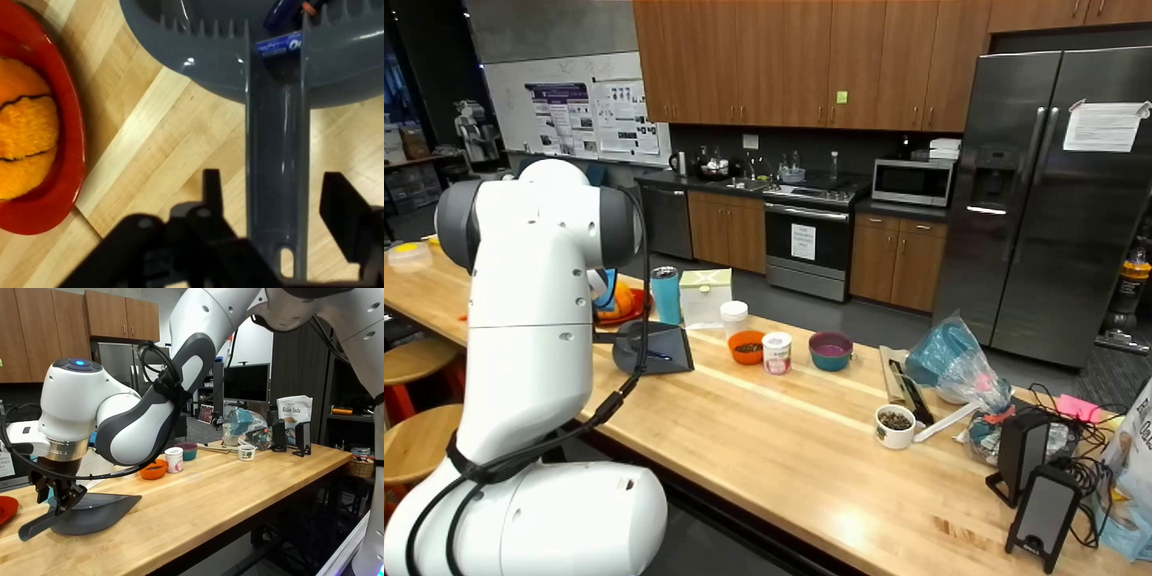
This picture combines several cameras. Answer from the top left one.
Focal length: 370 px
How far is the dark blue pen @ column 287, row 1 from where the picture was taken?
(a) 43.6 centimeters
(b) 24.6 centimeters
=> b
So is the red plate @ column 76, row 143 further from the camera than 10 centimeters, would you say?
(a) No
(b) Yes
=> b
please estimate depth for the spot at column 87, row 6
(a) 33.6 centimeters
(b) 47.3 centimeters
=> a
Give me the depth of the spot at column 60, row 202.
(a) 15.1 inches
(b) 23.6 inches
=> a
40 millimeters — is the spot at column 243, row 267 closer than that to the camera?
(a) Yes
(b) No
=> b
